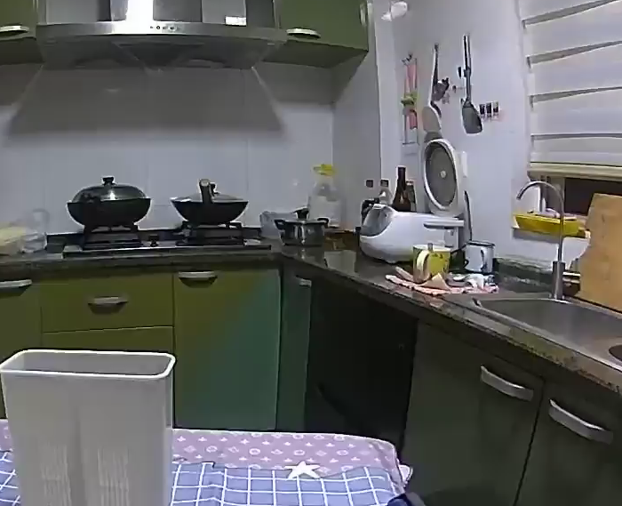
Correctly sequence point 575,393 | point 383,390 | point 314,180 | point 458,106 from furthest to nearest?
1. point 314,180
2. point 458,106
3. point 383,390
4. point 575,393

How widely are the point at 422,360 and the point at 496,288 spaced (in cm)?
30.4

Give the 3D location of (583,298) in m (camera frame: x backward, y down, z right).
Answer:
(-1.287, 0.079, 0.712)

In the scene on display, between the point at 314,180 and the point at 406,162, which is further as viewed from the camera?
the point at 314,180

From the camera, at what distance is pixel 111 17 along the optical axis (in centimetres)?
196.3

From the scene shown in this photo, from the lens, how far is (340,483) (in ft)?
1.804

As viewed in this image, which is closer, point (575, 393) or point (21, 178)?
point (575, 393)

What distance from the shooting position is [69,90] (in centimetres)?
215.7

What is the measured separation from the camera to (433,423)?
111.9 centimetres

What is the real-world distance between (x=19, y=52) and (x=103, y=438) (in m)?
2.018

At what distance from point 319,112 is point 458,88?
2.916 ft

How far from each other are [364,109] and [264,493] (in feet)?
6.739

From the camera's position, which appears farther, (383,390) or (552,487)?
(383,390)

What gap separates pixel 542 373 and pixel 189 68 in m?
2.045

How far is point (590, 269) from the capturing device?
1304mm

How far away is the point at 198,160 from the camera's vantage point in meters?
2.406

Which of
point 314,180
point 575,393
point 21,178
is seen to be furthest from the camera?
point 314,180

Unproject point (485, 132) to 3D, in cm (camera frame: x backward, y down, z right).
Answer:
(-177.3, -41.7, 60.8)

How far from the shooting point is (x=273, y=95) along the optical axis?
8.268 ft

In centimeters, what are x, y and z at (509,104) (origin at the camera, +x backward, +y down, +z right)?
(-167.7, -49.4, 67.2)

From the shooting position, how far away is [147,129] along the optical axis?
2306 millimetres

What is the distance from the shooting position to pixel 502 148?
5.621ft

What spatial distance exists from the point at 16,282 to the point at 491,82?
175.5 cm
